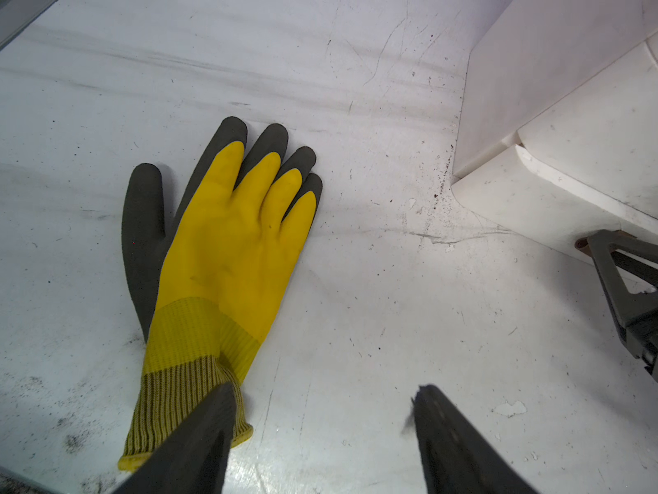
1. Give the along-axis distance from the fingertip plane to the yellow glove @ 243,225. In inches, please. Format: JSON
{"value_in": 4.9}
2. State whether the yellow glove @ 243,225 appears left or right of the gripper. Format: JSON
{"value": "left"}
